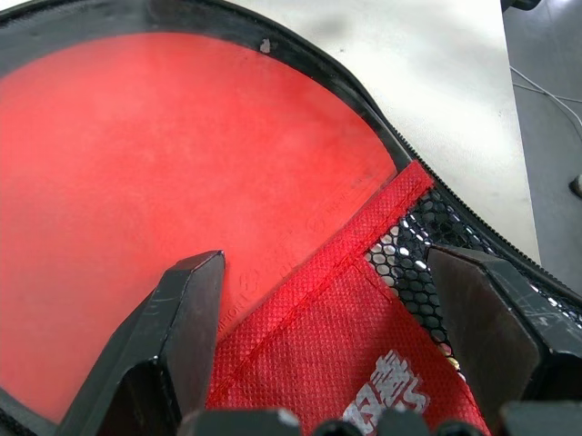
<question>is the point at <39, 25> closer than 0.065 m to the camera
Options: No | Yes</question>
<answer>No</answer>
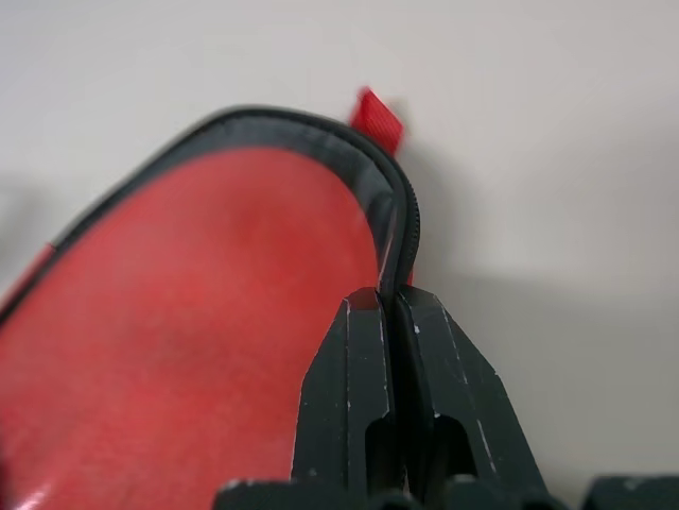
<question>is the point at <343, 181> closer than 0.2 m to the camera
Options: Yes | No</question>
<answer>Yes</answer>
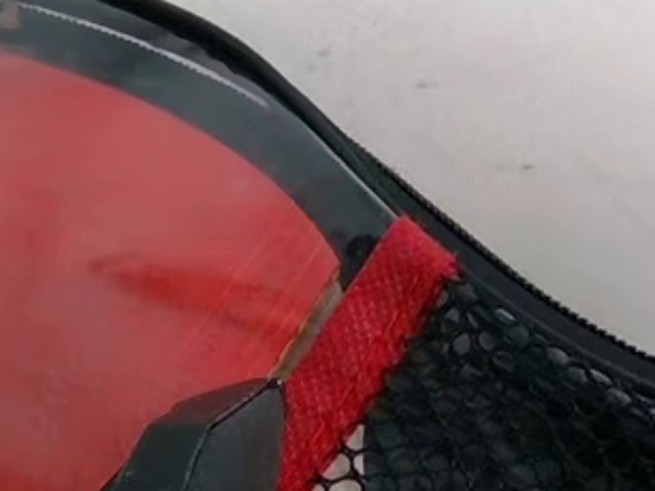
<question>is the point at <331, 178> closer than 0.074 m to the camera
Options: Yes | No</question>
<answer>No</answer>
